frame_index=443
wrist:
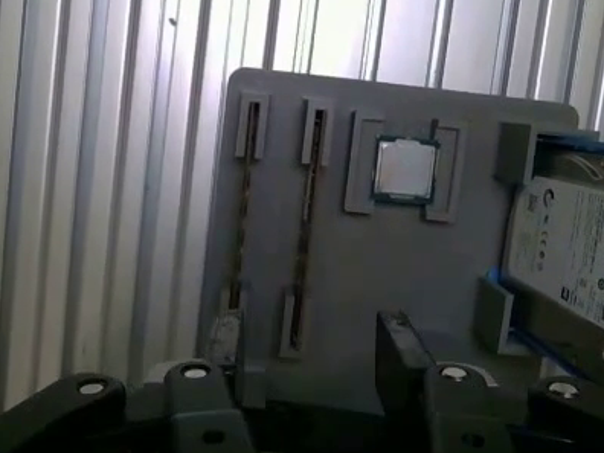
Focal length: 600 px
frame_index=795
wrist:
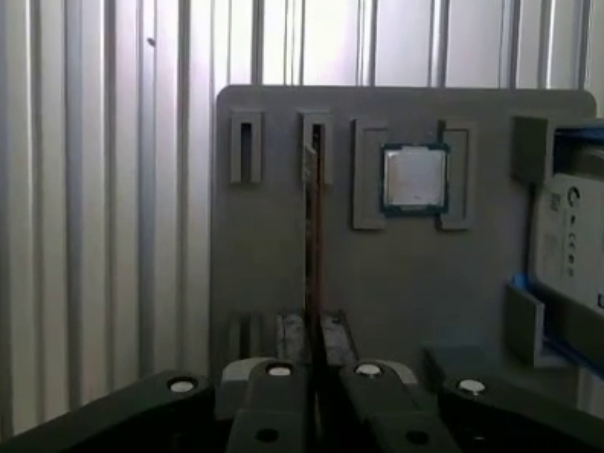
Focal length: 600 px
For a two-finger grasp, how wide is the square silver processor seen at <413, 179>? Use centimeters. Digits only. 3.3
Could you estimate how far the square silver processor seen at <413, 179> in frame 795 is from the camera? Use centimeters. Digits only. 31.5
